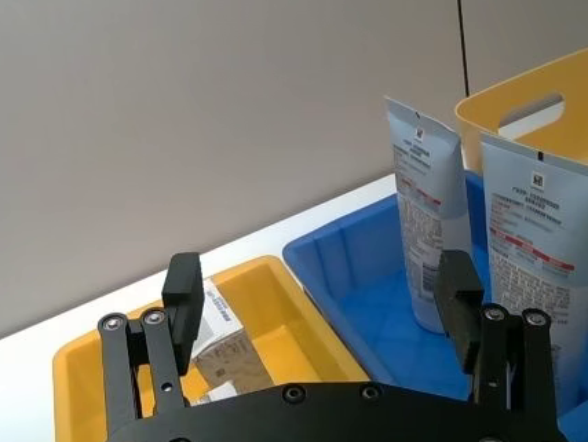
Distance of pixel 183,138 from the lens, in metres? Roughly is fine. Approx. 0.49 metres
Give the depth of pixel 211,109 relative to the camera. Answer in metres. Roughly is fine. Approx. 0.49 metres
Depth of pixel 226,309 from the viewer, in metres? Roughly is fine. Approx. 0.34 metres
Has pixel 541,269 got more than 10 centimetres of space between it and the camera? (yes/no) Yes
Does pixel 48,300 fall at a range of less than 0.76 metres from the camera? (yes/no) Yes
